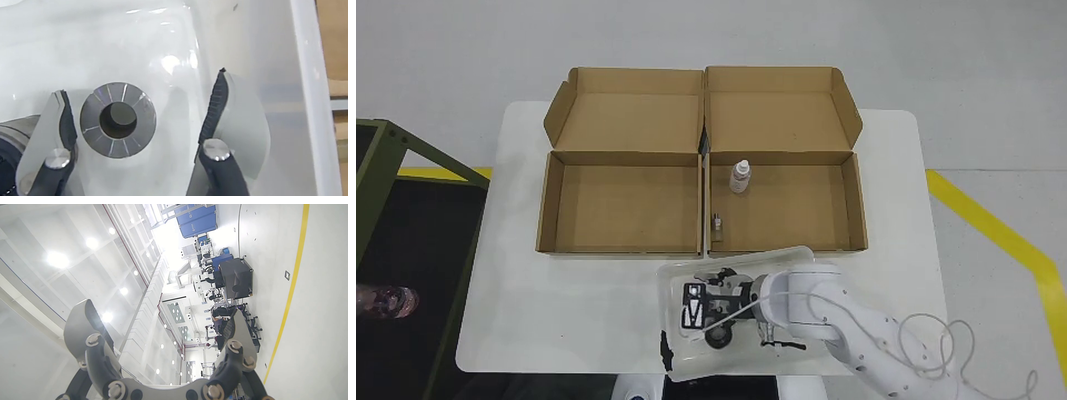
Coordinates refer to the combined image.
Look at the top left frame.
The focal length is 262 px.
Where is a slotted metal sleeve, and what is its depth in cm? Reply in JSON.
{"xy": [118, 126], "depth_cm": 13.6}
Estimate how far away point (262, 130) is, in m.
0.095
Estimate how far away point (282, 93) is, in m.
0.100
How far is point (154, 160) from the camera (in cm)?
18.1
